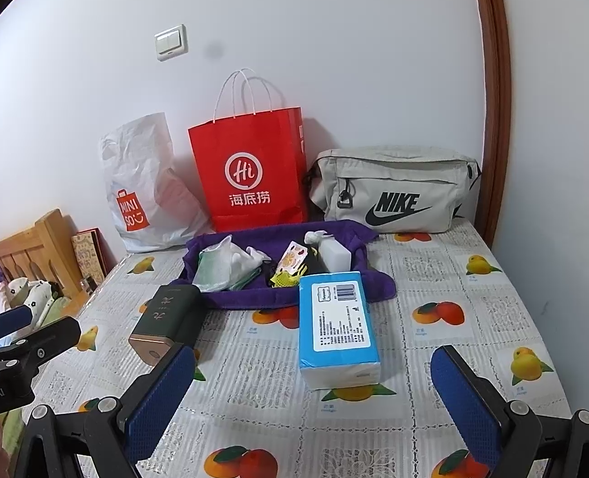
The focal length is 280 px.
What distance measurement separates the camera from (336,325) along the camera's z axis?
31.5 cm

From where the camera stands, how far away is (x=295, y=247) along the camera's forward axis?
0.493m

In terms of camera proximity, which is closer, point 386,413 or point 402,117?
point 386,413

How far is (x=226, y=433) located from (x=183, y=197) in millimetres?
516

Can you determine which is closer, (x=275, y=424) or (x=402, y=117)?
(x=275, y=424)

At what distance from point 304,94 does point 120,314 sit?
0.624 m

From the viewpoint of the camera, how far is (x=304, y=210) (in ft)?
2.090

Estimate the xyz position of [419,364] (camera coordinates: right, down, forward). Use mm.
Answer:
(160, 158, 305)

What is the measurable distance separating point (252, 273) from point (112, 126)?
0.656 metres

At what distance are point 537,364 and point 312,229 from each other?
0.490 m

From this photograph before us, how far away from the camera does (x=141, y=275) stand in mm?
571

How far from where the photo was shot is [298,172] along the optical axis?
58.8cm

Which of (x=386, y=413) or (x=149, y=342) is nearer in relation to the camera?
(x=386, y=413)

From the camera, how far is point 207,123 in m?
0.558

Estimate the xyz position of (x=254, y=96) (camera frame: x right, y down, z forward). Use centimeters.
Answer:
(-10.0, -34.9, 61.6)

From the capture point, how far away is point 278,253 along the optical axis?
0.565 m

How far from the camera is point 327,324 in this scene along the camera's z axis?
31.8 cm
